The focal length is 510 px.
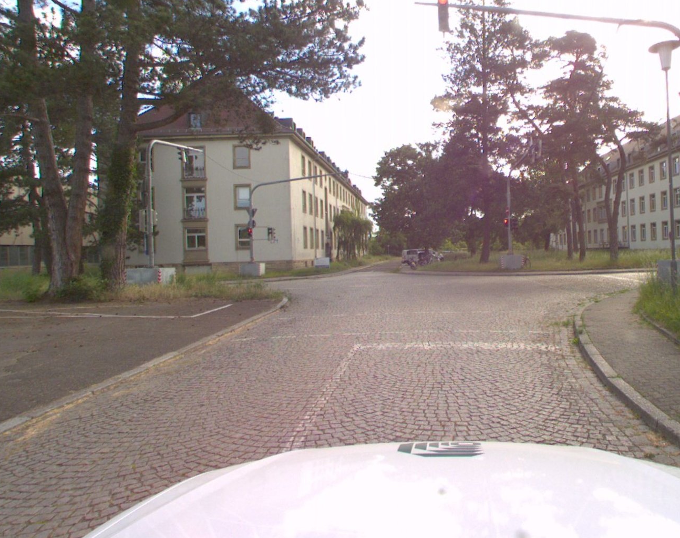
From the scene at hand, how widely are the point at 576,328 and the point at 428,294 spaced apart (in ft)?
30.4

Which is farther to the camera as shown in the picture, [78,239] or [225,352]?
[78,239]

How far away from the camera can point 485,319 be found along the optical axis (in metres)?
10.7

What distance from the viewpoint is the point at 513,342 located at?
8.09 meters

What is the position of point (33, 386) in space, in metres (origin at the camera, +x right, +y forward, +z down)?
(-3.70, 7.22, 1.42)

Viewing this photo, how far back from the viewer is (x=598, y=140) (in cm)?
2828

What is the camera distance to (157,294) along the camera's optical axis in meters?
18.6

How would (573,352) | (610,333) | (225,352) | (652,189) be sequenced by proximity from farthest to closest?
(652,189), (225,352), (610,333), (573,352)

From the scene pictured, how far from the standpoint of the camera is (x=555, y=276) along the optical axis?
24484 millimetres

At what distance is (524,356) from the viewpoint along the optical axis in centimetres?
706

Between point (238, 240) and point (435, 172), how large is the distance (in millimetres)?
18528

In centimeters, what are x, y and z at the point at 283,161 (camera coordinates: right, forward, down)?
(-459, 4574, -926)

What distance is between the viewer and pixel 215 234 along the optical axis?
46.8 m

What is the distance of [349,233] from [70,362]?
5899 cm

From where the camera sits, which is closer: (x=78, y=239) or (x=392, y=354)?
(x=392, y=354)

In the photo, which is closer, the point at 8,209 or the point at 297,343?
the point at 297,343

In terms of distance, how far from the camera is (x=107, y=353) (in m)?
9.05

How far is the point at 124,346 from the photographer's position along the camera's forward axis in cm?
966

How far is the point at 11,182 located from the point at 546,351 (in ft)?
133

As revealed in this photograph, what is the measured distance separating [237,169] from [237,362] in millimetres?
40335

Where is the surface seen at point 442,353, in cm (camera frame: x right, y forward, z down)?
(153, 742, 123)

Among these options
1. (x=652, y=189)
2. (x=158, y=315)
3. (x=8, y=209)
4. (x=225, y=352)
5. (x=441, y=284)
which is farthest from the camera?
(x=652, y=189)

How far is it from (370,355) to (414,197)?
44125 millimetres
